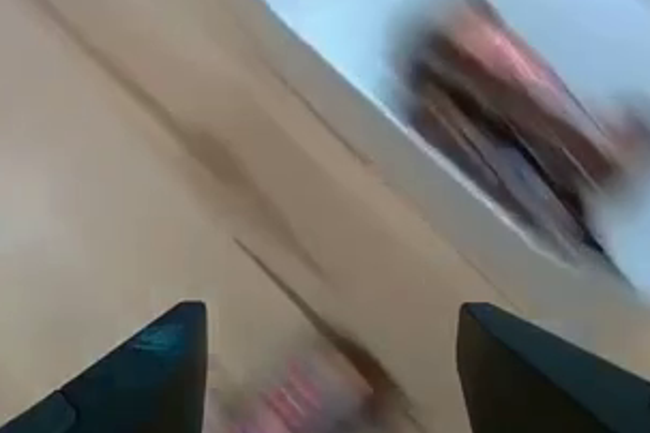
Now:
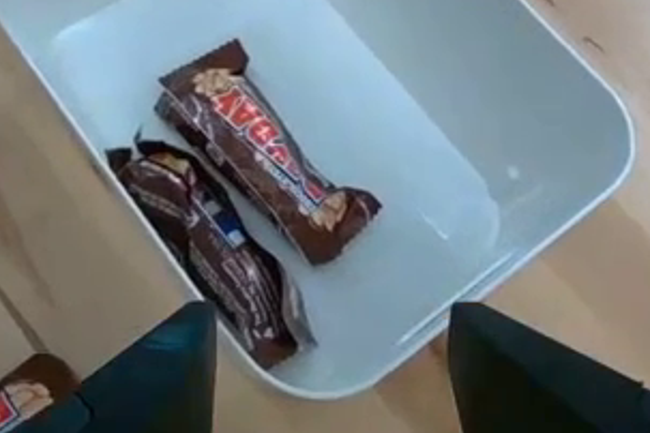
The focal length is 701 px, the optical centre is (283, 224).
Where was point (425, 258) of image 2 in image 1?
out of view
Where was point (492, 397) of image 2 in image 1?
on the gripper
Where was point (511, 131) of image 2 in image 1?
out of view
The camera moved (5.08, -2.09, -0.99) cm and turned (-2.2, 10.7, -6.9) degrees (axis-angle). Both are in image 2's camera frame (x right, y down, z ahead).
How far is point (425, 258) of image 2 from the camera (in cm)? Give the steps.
Match in image 1: out of view, so can't triangulate
Estimated depth ≈ 27.0 cm
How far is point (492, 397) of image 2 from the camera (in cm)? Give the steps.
Match in image 1: it moves with the camera, so can't triangulate
Estimated depth ≈ 9.1 cm
